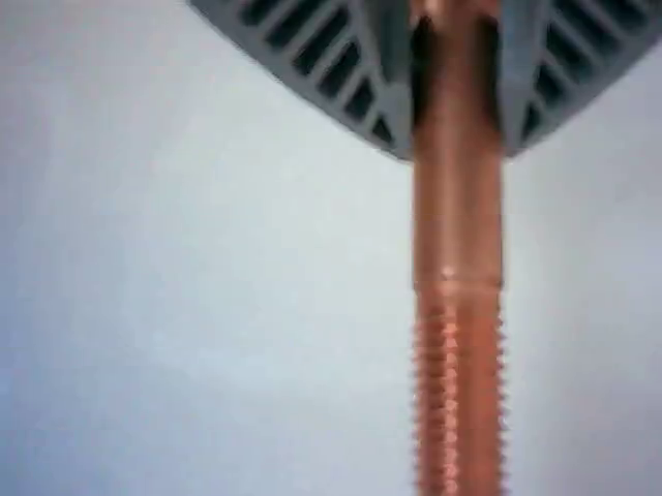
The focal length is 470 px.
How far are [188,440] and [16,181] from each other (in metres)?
0.132

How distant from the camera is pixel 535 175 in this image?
0.162 meters

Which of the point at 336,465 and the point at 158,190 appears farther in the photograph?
the point at 336,465

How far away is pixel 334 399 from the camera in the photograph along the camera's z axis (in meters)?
0.207

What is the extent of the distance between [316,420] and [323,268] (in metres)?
0.079

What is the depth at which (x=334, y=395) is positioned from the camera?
0.677 feet

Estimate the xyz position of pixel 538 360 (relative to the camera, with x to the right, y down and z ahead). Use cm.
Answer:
(9.4, 5.1, 20.3)

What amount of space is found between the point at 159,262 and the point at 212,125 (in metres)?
0.055

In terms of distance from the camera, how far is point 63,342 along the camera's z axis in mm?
188

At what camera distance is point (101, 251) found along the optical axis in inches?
6.75

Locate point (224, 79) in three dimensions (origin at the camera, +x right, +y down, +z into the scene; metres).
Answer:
(-0.030, -0.052, 0.149)

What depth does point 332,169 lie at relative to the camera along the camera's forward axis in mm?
162

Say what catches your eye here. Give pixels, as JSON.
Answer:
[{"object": "copper bolt", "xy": [455, 269]}]

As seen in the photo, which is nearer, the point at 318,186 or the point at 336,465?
the point at 318,186

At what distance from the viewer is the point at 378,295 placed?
0.604 feet

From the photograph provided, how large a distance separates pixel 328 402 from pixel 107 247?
113mm

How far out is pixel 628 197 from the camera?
16.8 centimetres
